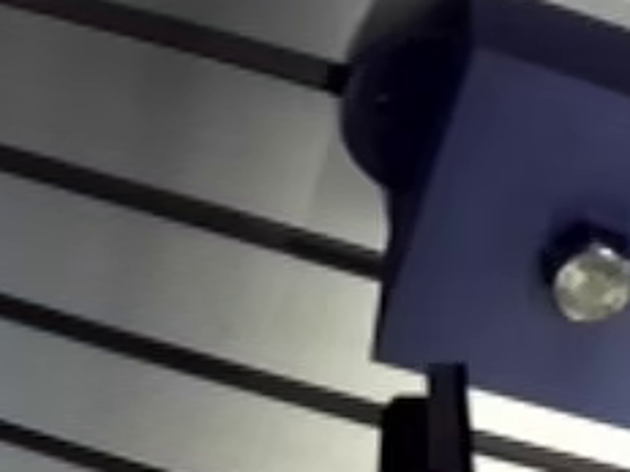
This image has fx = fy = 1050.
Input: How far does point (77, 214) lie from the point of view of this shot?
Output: 30.5 centimetres.
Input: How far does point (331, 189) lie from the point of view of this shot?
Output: 29.0 centimetres.
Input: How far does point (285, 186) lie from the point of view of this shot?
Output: 29.2 centimetres.
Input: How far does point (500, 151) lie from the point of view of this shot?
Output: 20.5 centimetres.
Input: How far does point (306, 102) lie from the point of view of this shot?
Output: 28.1 centimetres.
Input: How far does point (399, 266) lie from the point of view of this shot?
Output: 22.2 centimetres.
